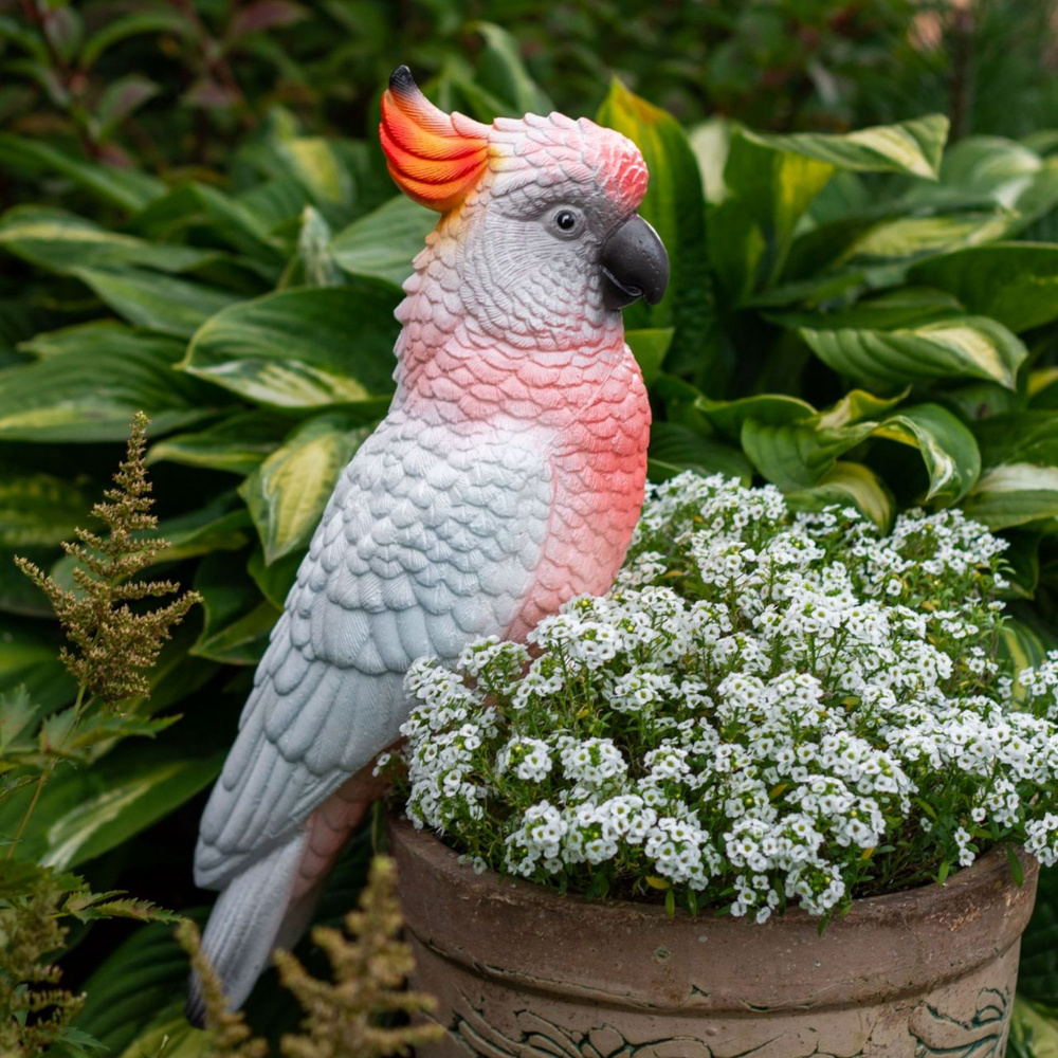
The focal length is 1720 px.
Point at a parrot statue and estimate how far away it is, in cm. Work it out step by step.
Location: (447, 489)
Opposite edges: (202, 1015), (595, 126)
Apparent size = √((595 − 202)² + (1015 − 126)²) = 972 px
Real size ≈ 40.7 cm
Depth = focal length × real size / apparent size = 1720 × 40.7 / 972 = 72.0 cm
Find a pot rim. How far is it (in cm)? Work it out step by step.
Location: (712, 946)
Opposite edges: (405, 919), (1008, 946)
Apparent size = √((1008 − 405)² + (946 − 919)²) = 604 px
Real size ≈ 23.5 cm
Depth = focal length × real size / apparent size = 1720 × 23.5 / 604 = 66.9 cm
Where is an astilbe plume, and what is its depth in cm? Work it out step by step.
Location: (114, 587)
Opposite edges: (104, 701), (138, 412)
Apparent size = √((138 − 104)² + (701 − 412)²) = 291 px
Real size ≈ 11.0 cm
Depth = focal length × real size / apparent size = 1720 × 11.0 / 291 = 65.0 cm
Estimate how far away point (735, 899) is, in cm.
65.4
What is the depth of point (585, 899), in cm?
67.2
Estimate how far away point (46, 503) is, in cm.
104.5
